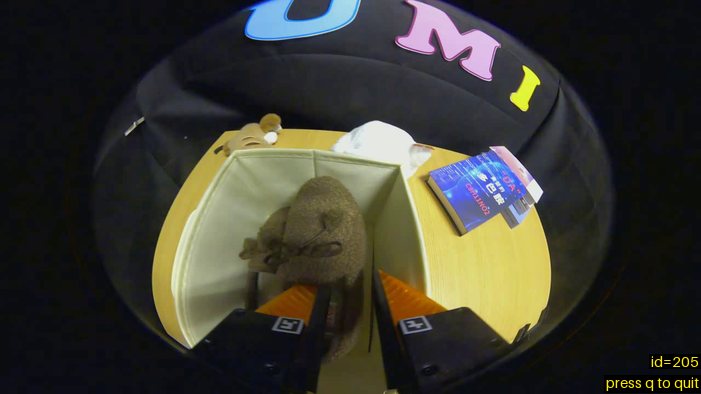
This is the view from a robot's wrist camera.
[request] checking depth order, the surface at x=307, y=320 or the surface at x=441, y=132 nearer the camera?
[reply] the surface at x=307, y=320
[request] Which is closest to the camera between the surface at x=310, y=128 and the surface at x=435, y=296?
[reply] the surface at x=435, y=296
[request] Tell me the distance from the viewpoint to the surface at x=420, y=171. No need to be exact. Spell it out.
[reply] forty-four centimetres
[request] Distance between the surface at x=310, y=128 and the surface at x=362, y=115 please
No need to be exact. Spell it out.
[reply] eighteen centimetres
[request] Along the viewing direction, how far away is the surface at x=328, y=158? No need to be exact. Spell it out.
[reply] nineteen centimetres
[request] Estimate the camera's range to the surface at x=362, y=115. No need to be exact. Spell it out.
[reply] forty-nine centimetres
